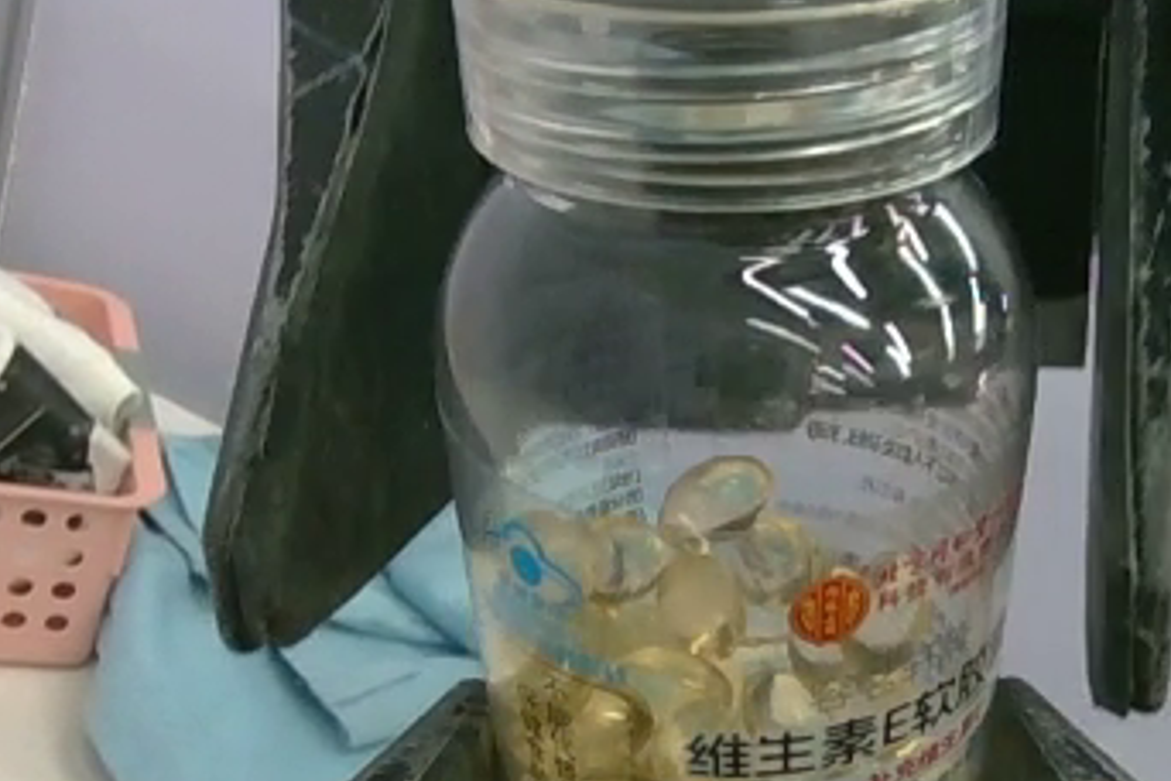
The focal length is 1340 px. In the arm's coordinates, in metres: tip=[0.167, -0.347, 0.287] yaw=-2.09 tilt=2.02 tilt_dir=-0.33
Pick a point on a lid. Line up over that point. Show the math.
Lid: at (683, 39)
Spot straight below the gripper: below the image
Error right in the image ≈ -0.029 m
Error up in the image ≈ -0.040 m (measured in the arm's xy plane; from this camera angle, the point appears above the landing spot)
Image right, in the arm's axes = (cos(yaw), sin(yaw)) = (cos(-2.09), sin(-2.09)) = (-0.496, -0.868)
Image up, in the arm's axes = (-sin(yaw), cos(yaw)) = (0.868, -0.496)
Move = error right · image right + error up · image up = -0.029 · (-0.496, -0.868) + (-0.040) · (0.868, -0.496) = (-0.020, 0.045) m
New position = tip + move = (0.167, -0.347) + (-0.020, 0.045) = (0.147, -0.302) m
Length of the move = √((-0.020)² + 0.045²) = 0.049 m
Lined up to begin with (within 0.02 m)? 0.049 ≥ 0.02, so no
